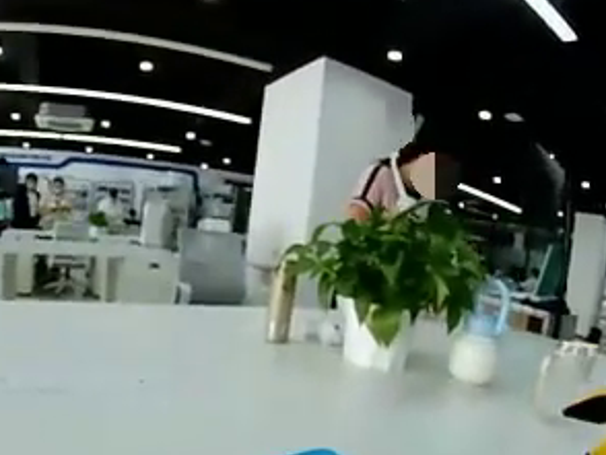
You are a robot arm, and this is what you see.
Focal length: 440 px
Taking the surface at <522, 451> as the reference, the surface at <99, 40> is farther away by 2.80 m.
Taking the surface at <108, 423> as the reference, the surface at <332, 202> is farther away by 2.77 m.
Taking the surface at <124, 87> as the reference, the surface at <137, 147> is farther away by 0.68 m.
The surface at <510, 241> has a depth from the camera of 5.22 m.
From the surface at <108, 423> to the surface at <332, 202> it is 2.83 m.
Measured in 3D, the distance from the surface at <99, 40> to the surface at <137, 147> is 1.88 m.
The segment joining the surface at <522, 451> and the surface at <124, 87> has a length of 4.81 m.
